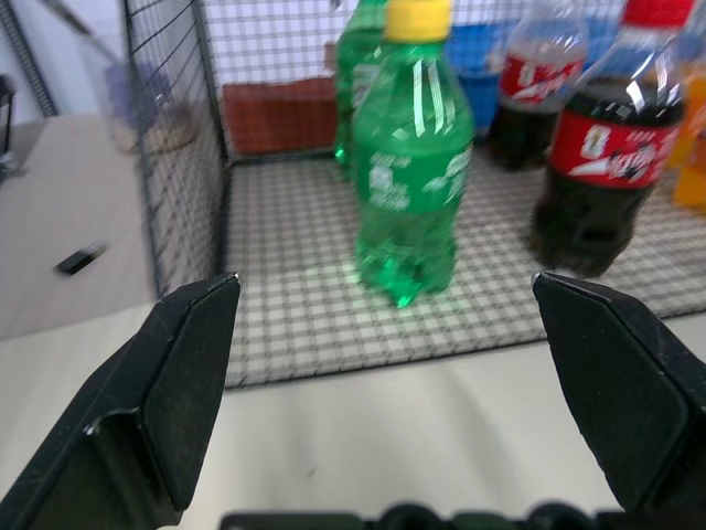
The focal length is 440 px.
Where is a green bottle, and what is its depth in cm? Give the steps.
Pixel: (413, 124)
Endpoints: (354, 153), (470, 153)
Span in the image = 470 - 354 = 116 px
Actual span ≈ 5.8 cm
Distance = focal length × actual span / span in the image = 440 × 5.8 / 116 = 22.0 cm
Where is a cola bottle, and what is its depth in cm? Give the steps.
Pixel: (621, 116)
Endpoints: (562, 113), (670, 151)
Span in the image = √((670 - 562)² + (151 - 113)²) = 114 px
Actual span ≈ 5.8 cm
Distance = focal length × actual span / span in the image = 440 × 5.8 / 114 = 22.4 cm
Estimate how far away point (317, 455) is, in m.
0.198
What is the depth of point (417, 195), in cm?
21.9
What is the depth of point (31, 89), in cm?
65.2
